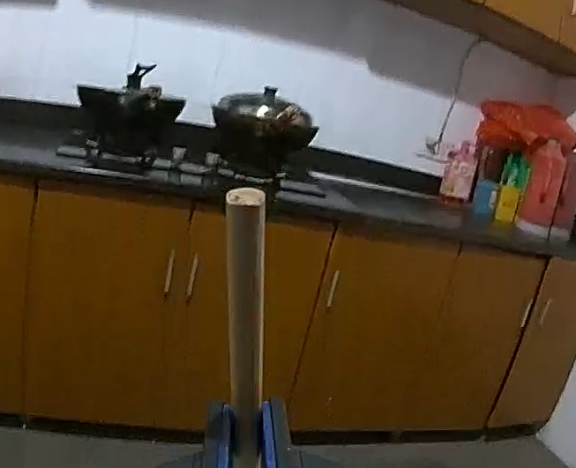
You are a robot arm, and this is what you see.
1. Tell me how far into the scene point 123,239 sits, measured from the camera.
(A) 3.76m
(B) 1.26m
(C) 6.48m
(D) 2.18m
B
2. Depth estimate for point 445,122, please.
(A) 3.39m
(B) 2.06m
(C) 1.25m
(D) 5.57m
B
3. how far apart point 215,322 and point 192,74
(A) 0.56m
(B) 0.85m
B
4. how far away is point 359,139 from the camera in this shot
(A) 1.02m
(B) 0.27m
(C) 0.53m
(D) 1.97m
D
5. Report the depth value at point 192,74.
(A) 1.01m
(B) 0.34m
(C) 1.74m
(D) 0.59m
C
6. please estimate depth for point 215,322
(A) 2.42m
(B) 4.21m
(C) 1.40m
C
